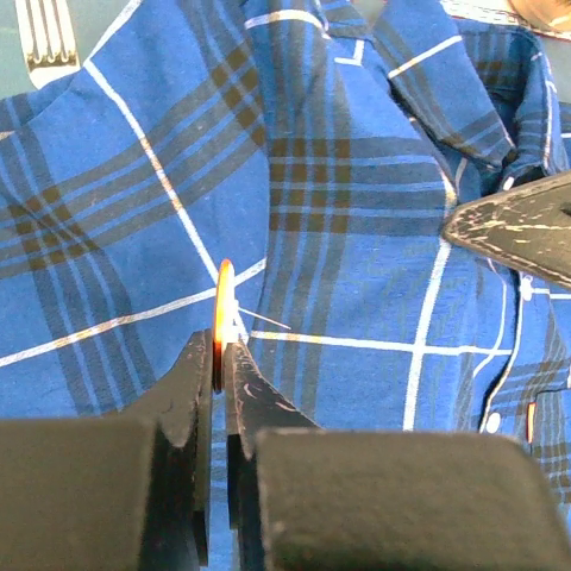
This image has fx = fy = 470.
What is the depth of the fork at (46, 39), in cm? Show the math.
True size ≈ 2.8 cm
Endpoints: (21, 45), (73, 34)
Apparent size = √((73 − 21)² + (45 − 34)²) = 53 px
Depth = focal length × true size / apparent size = 470 × 2.8 / 53 = 24.8 cm
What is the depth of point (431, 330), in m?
0.18
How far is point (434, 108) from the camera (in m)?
0.25
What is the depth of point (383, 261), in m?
0.18
